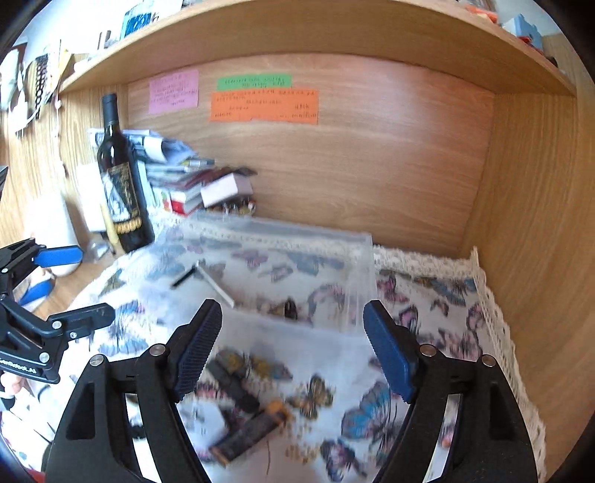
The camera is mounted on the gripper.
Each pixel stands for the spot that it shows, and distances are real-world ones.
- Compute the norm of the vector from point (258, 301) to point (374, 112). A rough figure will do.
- 0.34 m
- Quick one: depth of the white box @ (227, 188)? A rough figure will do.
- 0.37 m
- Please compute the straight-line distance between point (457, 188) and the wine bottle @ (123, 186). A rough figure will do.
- 0.57 m
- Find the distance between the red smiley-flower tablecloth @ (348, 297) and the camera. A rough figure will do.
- The camera can't see the red smiley-flower tablecloth from here.
